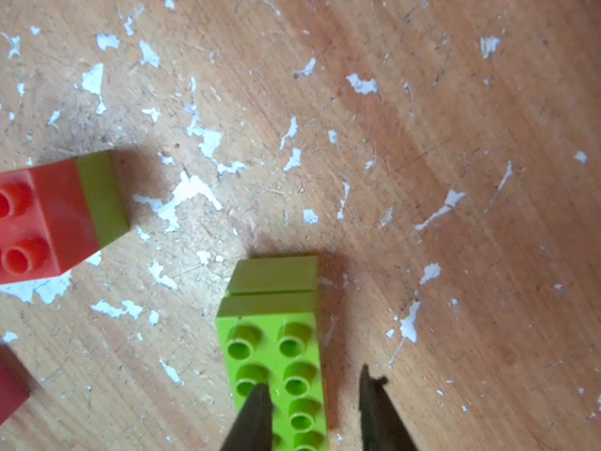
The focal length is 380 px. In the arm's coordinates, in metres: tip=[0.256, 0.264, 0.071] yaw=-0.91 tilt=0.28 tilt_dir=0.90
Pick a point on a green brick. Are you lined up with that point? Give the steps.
Green brick: pixel (278, 372)
Where the gripper would land: (324, 343)
Offset right in the picture ≈ -0.014 m
Offset up in the picture ≈ -0.010 m
Picture right, in the arm's axes = (cos(yaw), sin(yaw)) = (cos(-0.91), sin(-0.91)) = (0.614, -0.790)
Picture up, in the arm's axes = (-sin(yaw), cos(yaw)) = (0.790, 0.614)
Move = offset right × picture right + offset up × picture up = -0.014 × (0.614, -0.790) + (-0.010) × (0.790, 0.614) = (-0.016, 0.005) m
Target = tip + move = (0.256, 0.264) + (-0.016, 0.005) = (0.240, 0.269) m
Distance to move = √((-0.016)² + 0.005²) = 0.017 m
Lined up (within 0.02 m)? 0.017 < 0.02, so yes
